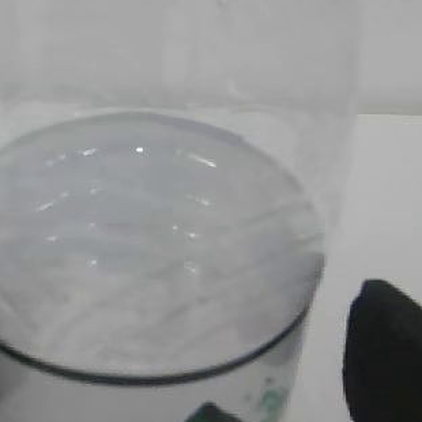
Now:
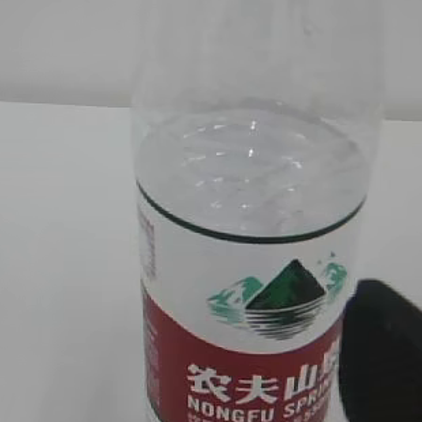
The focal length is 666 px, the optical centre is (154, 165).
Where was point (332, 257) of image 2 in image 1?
[269, 384]
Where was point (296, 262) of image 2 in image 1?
[209, 406]
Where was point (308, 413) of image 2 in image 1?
out of view
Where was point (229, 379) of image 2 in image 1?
out of view
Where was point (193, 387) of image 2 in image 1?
out of view
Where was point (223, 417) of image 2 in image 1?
out of view
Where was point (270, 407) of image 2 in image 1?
out of view
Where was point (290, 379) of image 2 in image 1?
out of view
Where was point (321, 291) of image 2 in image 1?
out of view
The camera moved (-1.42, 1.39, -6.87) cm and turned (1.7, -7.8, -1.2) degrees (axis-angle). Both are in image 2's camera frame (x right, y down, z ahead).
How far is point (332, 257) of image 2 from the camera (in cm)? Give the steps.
Match in image 1: (269, 384)
Lens distortion: small
Corrected for the turn = (269, 384) rotated by (-1.7, 7.8, 1.2) degrees = (362, 417)
Parallax in y = 417 − 257 = 160 px
Pixels from centre = 417 − 165 = 252 px
Depth = (focal length × move down − pixels from centre × move ahead) ÷ parallax = (666 × 1.39 − 252 × (-6.87)) ÷ 160 = (925.74 − (-1731.24)) ÷ 160 = 2656.98 ÷ 160 = 16.6 cm
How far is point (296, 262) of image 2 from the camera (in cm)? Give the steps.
Match in image 1: (209, 406)
Lens distortion: small
Corrected for the turn = (209, 406) rotated by (-1.7, 7.8, 1.2) degrees = (298, 436)
Parallax in y = 436 − 262 = 174 px
Pixels from centre = 436 − 165 = 271 px
Depth = (focal length × move down − pixels from centre × move ahead) ÷ parallax = (666 × 1.39 − 271 × (-6.87)) ÷ 174 = (925.74 − (-1861.77)) ÷ 174 = 2787.51 ÷ 174 = 16.0 cm
